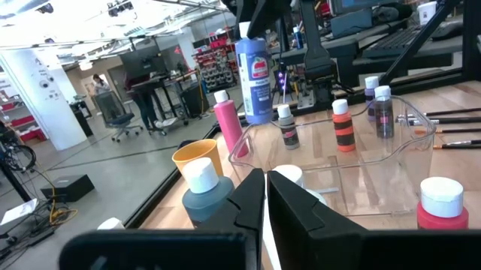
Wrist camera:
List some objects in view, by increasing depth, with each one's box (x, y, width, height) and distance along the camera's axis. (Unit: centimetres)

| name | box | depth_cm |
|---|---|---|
| red paint bottle | [417, 177, 52, 53] | 18.7 |
| gray paint bottle | [182, 158, 52, 69] | 22.7 |

